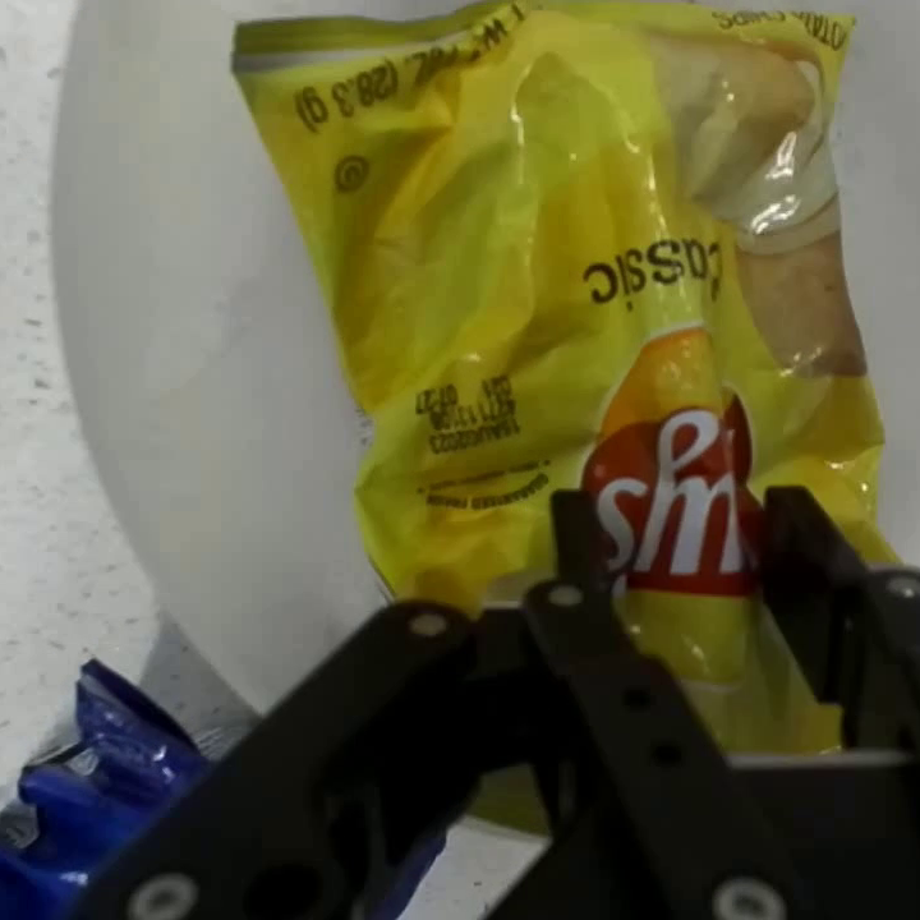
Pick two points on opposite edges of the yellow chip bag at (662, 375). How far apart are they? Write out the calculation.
Real size ≈ 8.9 cm
Edge pixels: (354, 400), (863, 360)
Size in the image = √((863 - 354)² + (400 - 360)²) = 511 px
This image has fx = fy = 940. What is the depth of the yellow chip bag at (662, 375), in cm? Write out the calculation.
Distance = focal length · real size / size in the image = 940 · 8.9 / 511 = 16.4 cm
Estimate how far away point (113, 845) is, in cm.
20.9
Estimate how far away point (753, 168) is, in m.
0.155
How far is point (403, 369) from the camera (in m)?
0.158
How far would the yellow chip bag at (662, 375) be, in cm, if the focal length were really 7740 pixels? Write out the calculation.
Distance = focal length · real size / size in the image = 7740 · 8.9 / 511 = 134.8 cm
